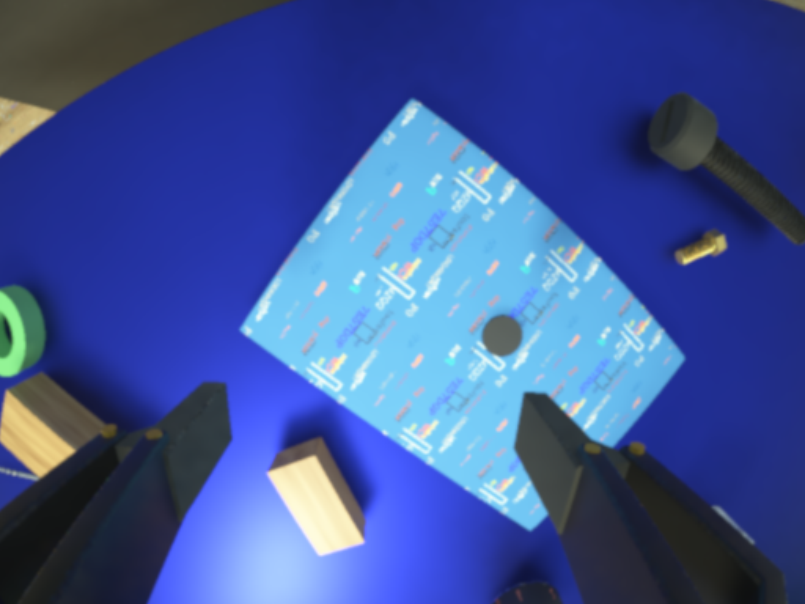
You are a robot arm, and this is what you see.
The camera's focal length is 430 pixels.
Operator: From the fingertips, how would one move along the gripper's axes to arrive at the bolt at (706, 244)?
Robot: 18.1 centimeters right; 7.0 centimeters up; 5.7 centimeters forward
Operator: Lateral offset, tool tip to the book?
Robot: 2.6 centimeters right
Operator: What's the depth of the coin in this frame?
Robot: 19.6 centimeters
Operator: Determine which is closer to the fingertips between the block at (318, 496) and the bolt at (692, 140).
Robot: The block
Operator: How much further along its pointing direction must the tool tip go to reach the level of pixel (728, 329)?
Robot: 6.5 centimeters
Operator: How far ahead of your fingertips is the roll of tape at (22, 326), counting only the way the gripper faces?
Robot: 5.2 centimeters
